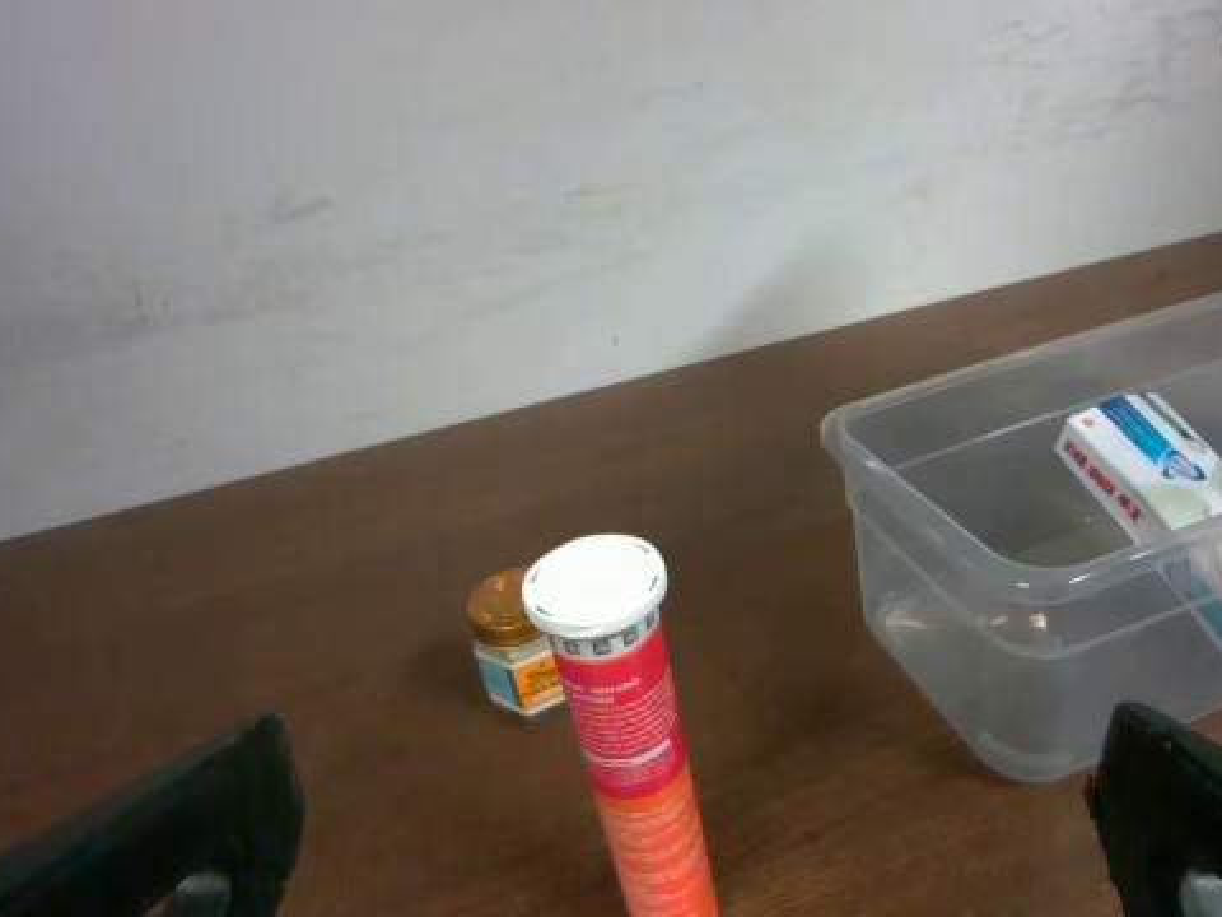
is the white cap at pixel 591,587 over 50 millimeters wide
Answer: Nope
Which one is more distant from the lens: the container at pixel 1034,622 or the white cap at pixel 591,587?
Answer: container
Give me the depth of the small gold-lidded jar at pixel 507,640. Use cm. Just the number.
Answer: 33
